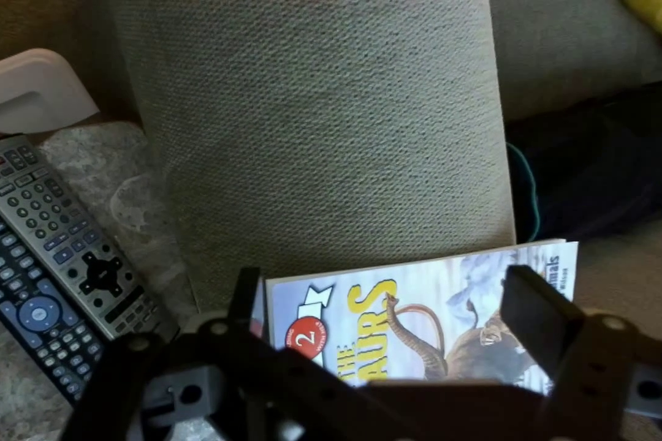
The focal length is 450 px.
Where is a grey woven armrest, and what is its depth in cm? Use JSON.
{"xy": [322, 135], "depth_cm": 24.9}
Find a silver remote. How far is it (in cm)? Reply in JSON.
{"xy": [65, 227], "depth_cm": 31.2}
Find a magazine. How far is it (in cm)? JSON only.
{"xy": [426, 312], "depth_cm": 28.5}
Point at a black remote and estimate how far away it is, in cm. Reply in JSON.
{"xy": [16, 288], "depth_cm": 30.2}
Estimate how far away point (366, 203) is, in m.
0.264
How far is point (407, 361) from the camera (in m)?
0.284
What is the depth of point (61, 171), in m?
0.326
